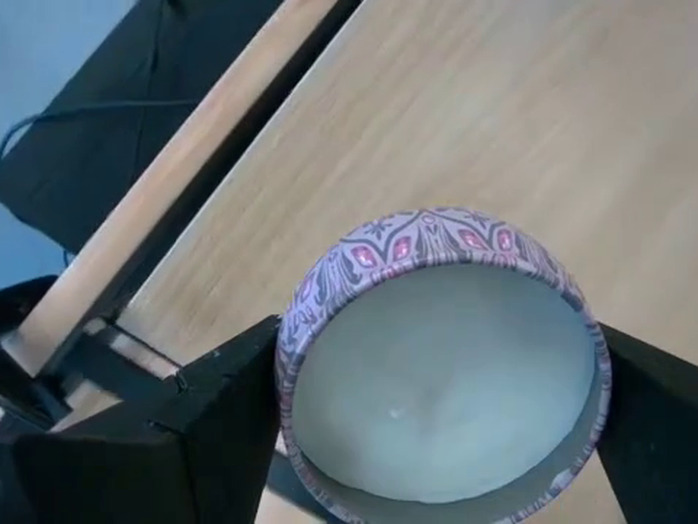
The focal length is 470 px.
Estimate how far pixel (58, 63) lies from pixel (444, 460) in the physical scene. I need it in cm.
=> I get 118.5 cm.
What is the distance between the camera and the patterned tealight candle at (441, 364), in cm?
=> 8.5 cm, roughly.
Pixel (604, 47) closer than pixel (58, 63)? (yes/no)
=> Yes
Could you work out the distance between pixel (295, 318) and the patterned tealight candle at (441, 364), in cm?
=> About 2.8 cm, straight-line.
As seen in the photo, which lies farther from the camera: pixel (63, 42) or pixel (461, 435)?
=> Looks like pixel (63, 42).
how far away is pixel (623, 427) from the camera in this shot
I need it in cm.
=> Depth: 8.1 cm.
is pixel (295, 318) closer than 20 cm to the camera
(yes/no)
=> Yes
